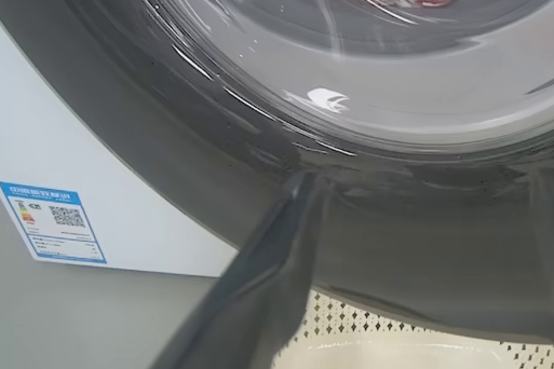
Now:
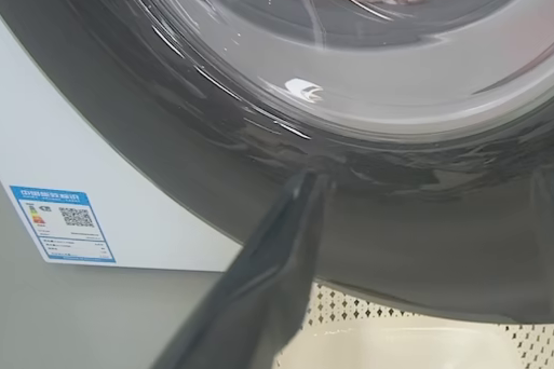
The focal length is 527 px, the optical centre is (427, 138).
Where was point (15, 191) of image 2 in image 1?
[4, 187]
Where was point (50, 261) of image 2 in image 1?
[39, 259]
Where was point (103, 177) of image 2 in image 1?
[97, 177]
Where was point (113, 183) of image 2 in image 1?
[108, 185]
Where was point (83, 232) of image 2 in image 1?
[74, 232]
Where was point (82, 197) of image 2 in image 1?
[74, 197]
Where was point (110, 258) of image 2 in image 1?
[101, 259]
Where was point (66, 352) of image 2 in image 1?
[52, 357]
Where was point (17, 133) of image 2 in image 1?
[7, 128]
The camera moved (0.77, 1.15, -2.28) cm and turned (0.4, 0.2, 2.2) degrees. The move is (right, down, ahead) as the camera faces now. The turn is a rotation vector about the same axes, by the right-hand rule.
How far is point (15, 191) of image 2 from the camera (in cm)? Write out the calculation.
Match in image 1: (4, 187)
Lens distortion: too large to triangulate
Depth ≈ 44.0 cm
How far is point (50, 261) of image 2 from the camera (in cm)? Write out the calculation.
Match in image 1: (39, 259)
Lens distortion: too large to triangulate
Depth ≈ 49.6 cm
